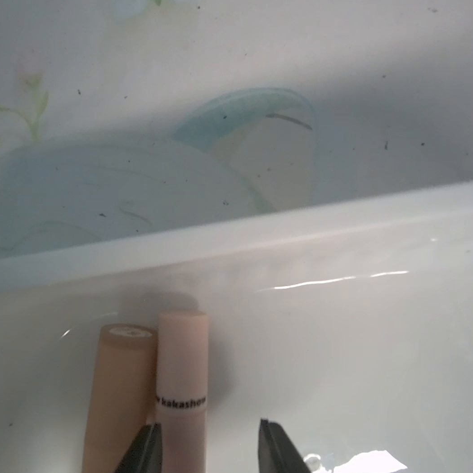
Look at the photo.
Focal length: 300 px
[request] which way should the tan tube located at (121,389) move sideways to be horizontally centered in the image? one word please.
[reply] right
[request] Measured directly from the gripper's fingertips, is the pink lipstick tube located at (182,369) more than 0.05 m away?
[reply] no
